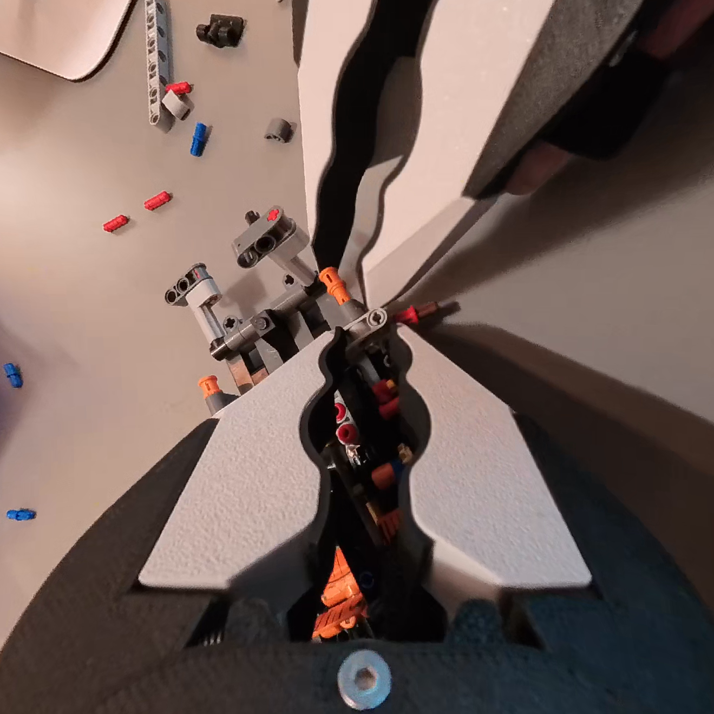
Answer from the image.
(1) Depth check: which is nearer the camera, the grey beam @ (x=158, y=59) or pixel (x=293, y=244)?
Solution: pixel (x=293, y=244)
(2) depth of pixel (x=139, y=486)
[m] Round it.
Solution: 0.08
(3) Camera distance of pixel (x=646, y=53), in m? Round it.
Solution: 0.10
(4) How far into the scene is pixel (x=220, y=112), counting from the camera, in m? Round it.
Solution: 0.23
(5) Is it the case that pixel (x=678, y=274) is closer to the camera than pixel (x=233, y=288)? Reply YES or NO.
Solution: YES
(6) Need depth of pixel (x=424, y=174) from the camera. [m] Round it.
Solution: 0.11
(7) how far apart pixel (x=220, y=112) and the grey beam @ (x=158, y=59)
[m] Round it.
Solution: 0.05
